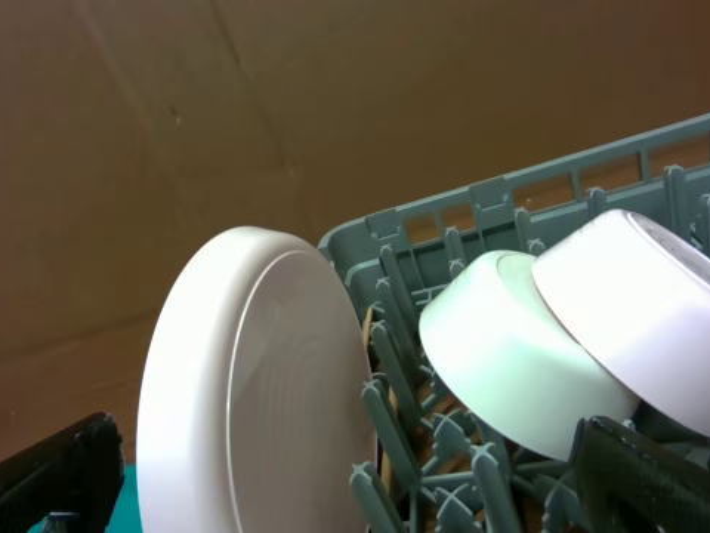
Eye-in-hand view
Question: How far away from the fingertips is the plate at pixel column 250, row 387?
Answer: 7.9 cm.

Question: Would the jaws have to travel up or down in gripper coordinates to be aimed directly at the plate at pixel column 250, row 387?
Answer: Down.

